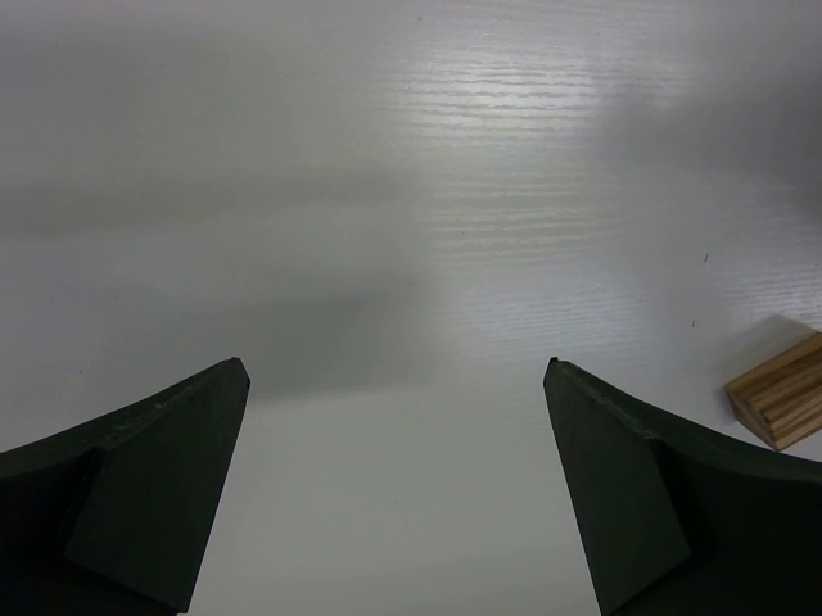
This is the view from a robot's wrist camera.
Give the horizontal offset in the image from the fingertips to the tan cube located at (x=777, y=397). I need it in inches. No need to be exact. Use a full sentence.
The lateral offset of the tan cube located at (x=777, y=397) from the gripper fingertips is 8 inches to the right.
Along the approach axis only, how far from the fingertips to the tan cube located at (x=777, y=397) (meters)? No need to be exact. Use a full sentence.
Ignoring sideways offset, the tan cube located at (x=777, y=397) is ahead of the fingertips along the tool axis by 0.05 meters.
